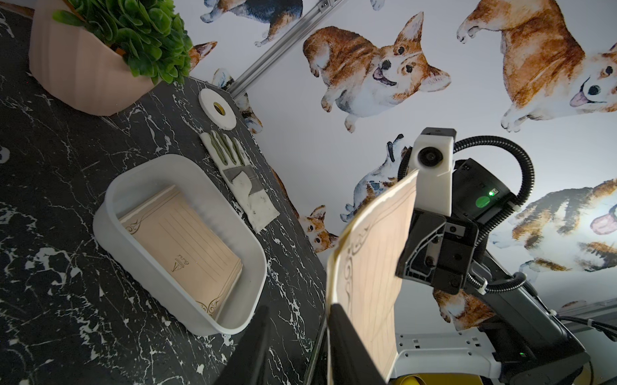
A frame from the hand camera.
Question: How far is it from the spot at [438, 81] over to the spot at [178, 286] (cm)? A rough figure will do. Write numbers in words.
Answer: Seventy-four centimetres

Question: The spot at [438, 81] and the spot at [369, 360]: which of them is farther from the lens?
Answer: The spot at [438, 81]

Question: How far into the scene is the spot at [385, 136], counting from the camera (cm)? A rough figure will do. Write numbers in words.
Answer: Sixty-nine centimetres

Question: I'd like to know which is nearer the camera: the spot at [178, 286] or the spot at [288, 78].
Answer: The spot at [178, 286]

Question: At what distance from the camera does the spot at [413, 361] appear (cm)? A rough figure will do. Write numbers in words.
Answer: Forty-four centimetres

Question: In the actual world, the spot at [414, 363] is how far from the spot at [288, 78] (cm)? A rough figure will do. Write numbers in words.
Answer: Seventy-eight centimetres

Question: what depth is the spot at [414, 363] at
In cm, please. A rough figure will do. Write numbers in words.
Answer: Forty-four centimetres

